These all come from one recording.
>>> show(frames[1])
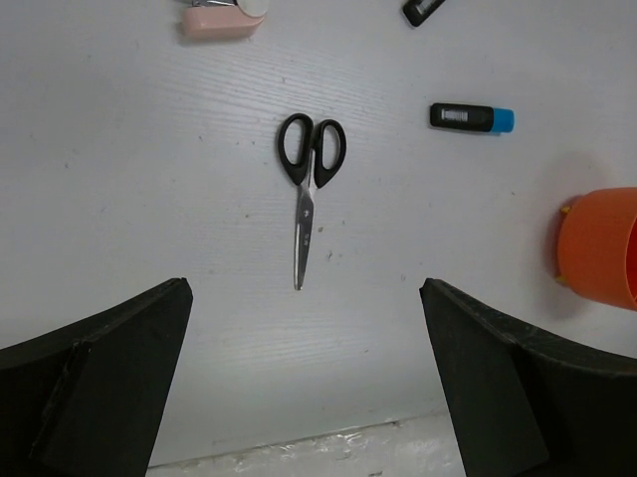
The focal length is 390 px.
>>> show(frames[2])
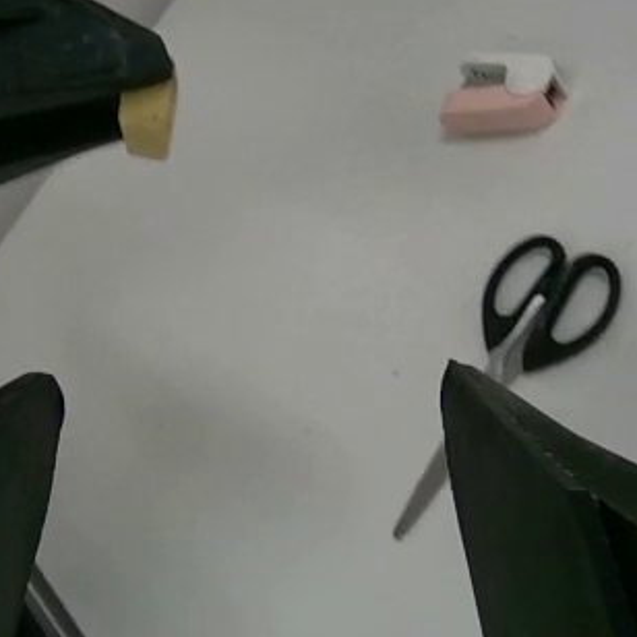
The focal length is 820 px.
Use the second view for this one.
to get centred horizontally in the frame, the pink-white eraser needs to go left.
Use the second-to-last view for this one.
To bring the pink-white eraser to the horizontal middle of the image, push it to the right.
